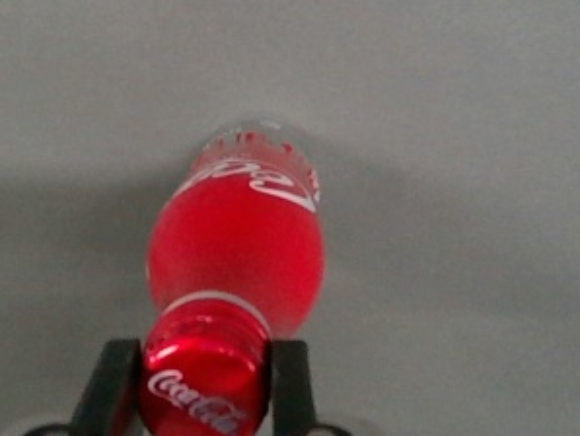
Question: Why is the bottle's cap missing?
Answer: The cap isn't missing; it is on the bottle.

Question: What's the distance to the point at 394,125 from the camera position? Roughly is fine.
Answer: 32 cm

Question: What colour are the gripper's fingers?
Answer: The gripper's fingers are black.

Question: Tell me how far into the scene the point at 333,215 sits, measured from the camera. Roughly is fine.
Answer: 33 cm

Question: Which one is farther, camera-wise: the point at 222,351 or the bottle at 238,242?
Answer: the bottle at 238,242

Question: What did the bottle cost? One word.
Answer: Unknown

